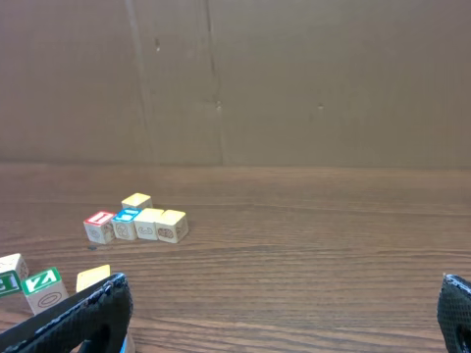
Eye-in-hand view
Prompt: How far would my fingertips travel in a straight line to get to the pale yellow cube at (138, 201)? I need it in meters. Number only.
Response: 0.419

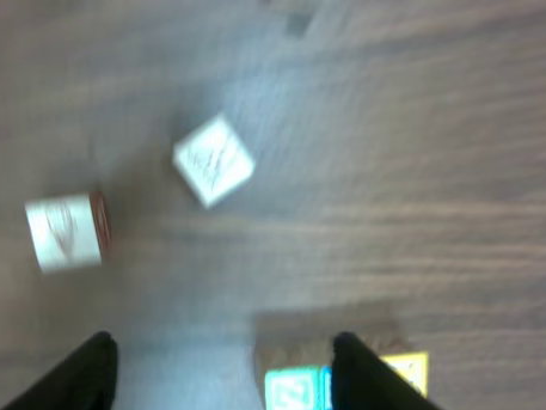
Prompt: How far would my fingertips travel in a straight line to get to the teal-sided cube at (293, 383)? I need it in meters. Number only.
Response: 0.128

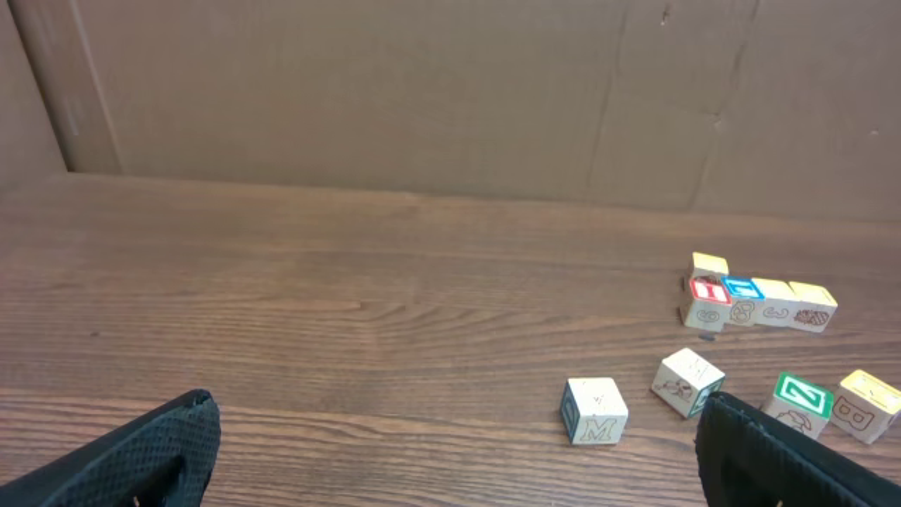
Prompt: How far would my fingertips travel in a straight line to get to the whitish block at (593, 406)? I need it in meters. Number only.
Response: 0.209

